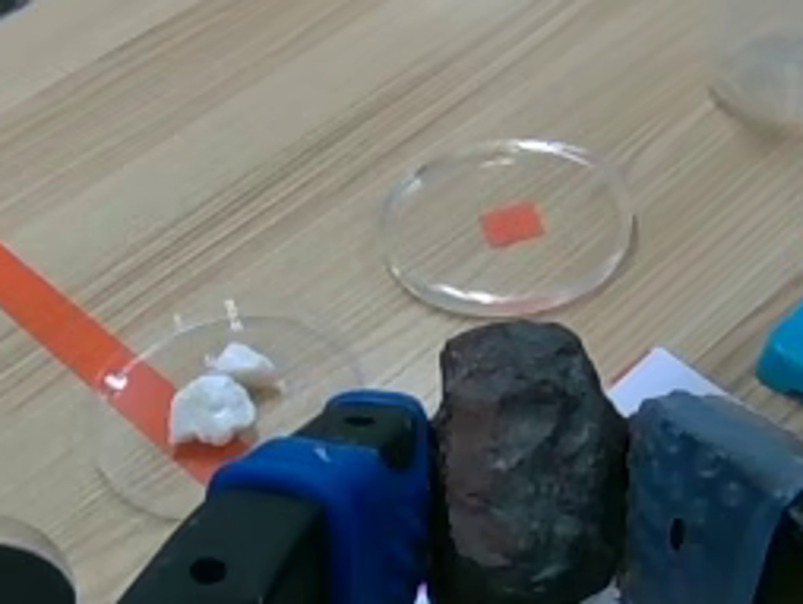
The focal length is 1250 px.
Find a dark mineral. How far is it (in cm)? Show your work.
Location: (526, 431)
Edge pixels: (437, 485), (624, 485)
Apparent span = 624 − 437 = 187 px
Actual span ≈ 2.2 cm
Depth = focal length × actual span ÷ apparent span = 1250 × 2.2 ÷ 187 = 14.7 cm
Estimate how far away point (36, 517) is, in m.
0.389
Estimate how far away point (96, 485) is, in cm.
39.3
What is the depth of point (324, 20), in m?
0.557
